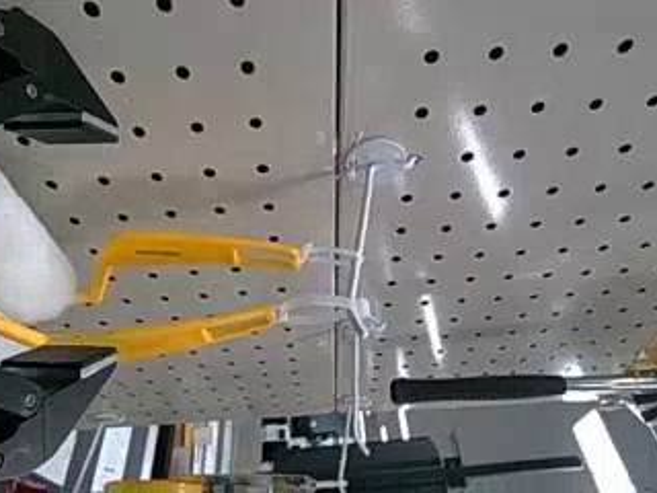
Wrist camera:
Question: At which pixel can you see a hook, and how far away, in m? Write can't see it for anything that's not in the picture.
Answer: <364, 220>, 0.217 meters

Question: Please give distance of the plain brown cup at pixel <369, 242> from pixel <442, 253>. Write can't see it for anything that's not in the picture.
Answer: can't see it

